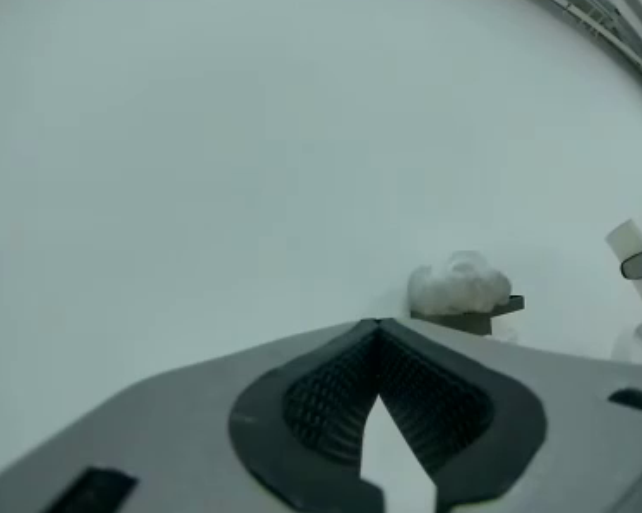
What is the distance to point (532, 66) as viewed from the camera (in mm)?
504

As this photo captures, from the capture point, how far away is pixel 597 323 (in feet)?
1.489

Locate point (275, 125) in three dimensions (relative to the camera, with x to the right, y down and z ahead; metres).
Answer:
(-0.079, -0.204, 0.381)

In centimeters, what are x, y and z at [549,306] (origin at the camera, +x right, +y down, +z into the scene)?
(46.7, 13.4, 43.1)

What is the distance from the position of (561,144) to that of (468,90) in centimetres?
34.6

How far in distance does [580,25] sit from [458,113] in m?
1.807

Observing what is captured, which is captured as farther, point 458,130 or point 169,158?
point 458,130

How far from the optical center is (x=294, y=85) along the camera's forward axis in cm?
38.9

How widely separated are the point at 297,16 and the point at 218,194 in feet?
1.363

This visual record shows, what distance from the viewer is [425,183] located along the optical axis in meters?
0.406

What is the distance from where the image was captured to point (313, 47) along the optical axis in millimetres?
400

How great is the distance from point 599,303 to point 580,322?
11.3 centimetres

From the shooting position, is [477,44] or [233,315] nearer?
[233,315]

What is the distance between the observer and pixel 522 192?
1.437 ft

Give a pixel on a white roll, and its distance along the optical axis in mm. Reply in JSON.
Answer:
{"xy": [459, 284], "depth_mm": 298}

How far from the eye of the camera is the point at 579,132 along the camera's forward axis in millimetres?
506

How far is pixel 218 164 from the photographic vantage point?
1.207 ft
